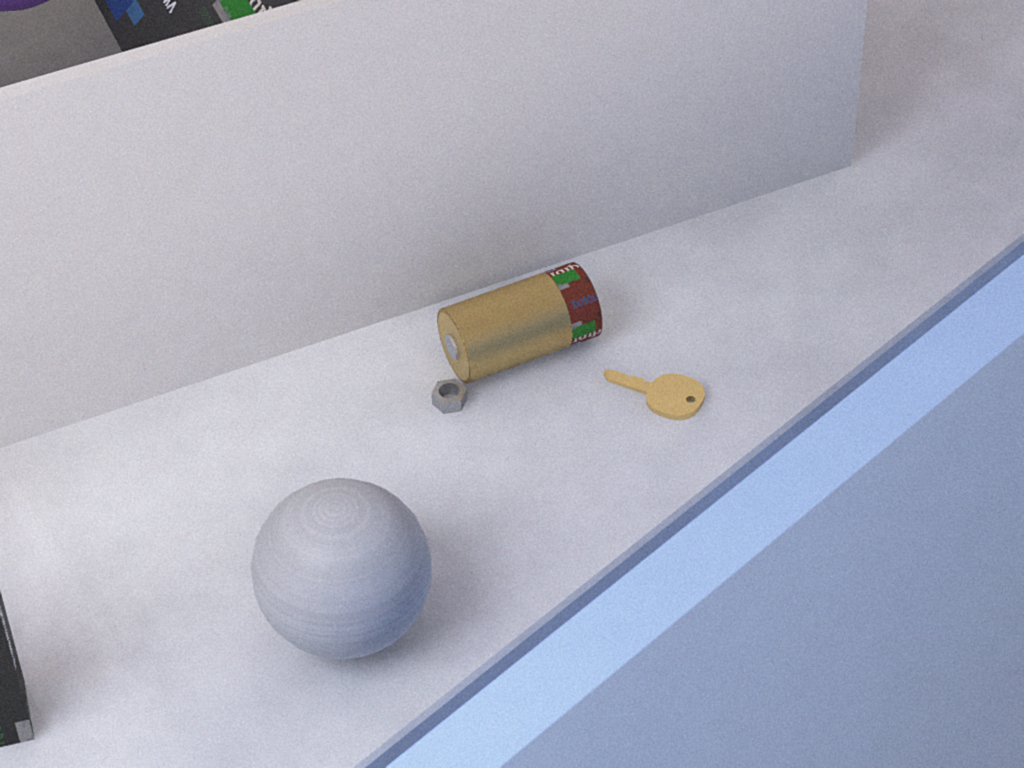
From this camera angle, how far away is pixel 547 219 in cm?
106.1

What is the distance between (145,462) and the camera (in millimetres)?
1005

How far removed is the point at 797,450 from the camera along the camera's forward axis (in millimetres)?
679

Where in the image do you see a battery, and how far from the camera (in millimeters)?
(519, 322), 1015 millimeters

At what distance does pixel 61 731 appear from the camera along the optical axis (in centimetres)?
91.2

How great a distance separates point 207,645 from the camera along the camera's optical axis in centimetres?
93.8

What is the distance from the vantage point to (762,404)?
1.019 metres

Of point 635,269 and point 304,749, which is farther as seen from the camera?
point 635,269

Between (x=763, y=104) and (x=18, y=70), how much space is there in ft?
1.183

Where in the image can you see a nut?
(449, 390)

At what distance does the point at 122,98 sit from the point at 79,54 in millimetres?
278

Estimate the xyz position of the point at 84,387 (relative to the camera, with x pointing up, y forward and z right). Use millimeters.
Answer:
(-1, 1010, -174)

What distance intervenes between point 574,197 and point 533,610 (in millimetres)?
202

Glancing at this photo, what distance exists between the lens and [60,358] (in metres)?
0.994

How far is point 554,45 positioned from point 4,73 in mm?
316

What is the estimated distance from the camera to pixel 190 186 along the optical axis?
0.965 m

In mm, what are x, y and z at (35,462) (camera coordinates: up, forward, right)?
(-32, 1006, -193)

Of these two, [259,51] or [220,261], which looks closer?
[259,51]

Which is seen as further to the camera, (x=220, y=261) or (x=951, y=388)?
(x=220, y=261)
